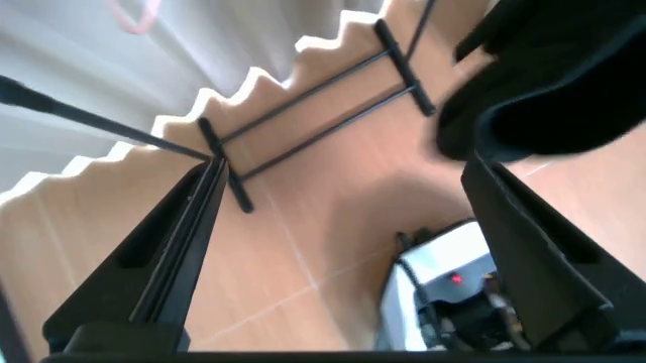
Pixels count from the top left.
The surface at (48,197) and the surface at (21,288): distance?
I get 0.36 m.
The surface at (63,191) and the surface at (27,333): distance?
I get 0.54 m.
The surface at (31,340) and the surface at (301,335): distance?
I get 1.01 m.
How far is the surface at (27,333) from me, looking through this camera?
Maybe 1.24 m.
